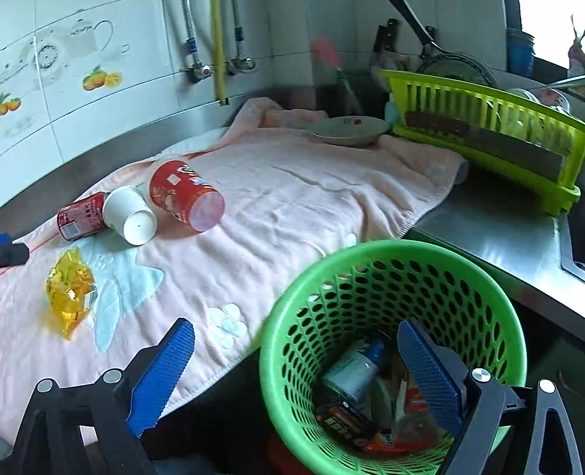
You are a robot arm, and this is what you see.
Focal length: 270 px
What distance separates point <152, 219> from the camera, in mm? I'd say 334 mm.
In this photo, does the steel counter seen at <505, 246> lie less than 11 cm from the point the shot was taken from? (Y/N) N
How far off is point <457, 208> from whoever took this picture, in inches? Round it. It's 13 in away.
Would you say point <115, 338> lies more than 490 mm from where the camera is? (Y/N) N
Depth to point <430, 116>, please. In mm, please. I'd say 398 mm.
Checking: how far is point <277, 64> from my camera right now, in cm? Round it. Its depth is about 71 cm.
